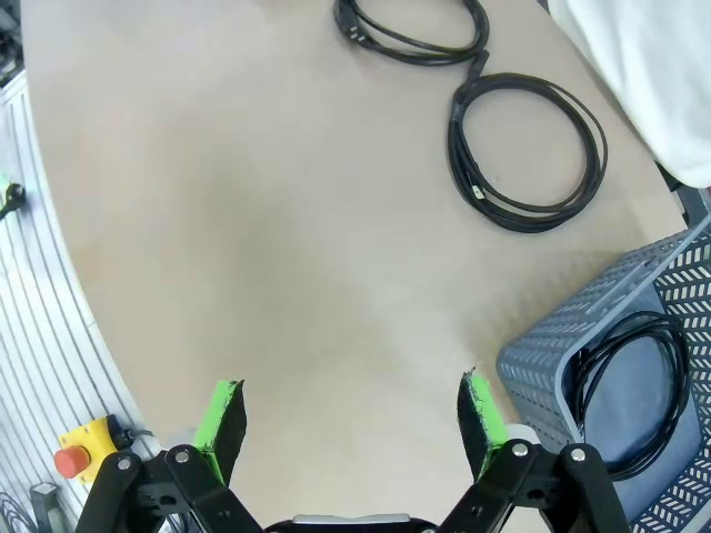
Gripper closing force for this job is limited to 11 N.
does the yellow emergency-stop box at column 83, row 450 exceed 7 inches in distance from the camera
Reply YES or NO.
YES
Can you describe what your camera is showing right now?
I see a beige tabletop with coiled black cables on it, a grey-blue basket holding another black coil at the right, a yellow box with a red button at the lower left, and my black and green gripper fingers at the bottom.
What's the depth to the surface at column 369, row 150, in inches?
Approx. 13.6 inches
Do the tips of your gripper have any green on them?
Yes, both gripper fingers have bright green on them.
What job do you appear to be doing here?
Putting coiled cables into a basket, it seems.
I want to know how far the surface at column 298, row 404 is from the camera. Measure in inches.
Approx. 12.8 inches
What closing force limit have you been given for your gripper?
My gripper's closing force is limited to 11 N.
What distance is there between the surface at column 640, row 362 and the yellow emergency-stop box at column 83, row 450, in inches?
Approx. 25.4 inches
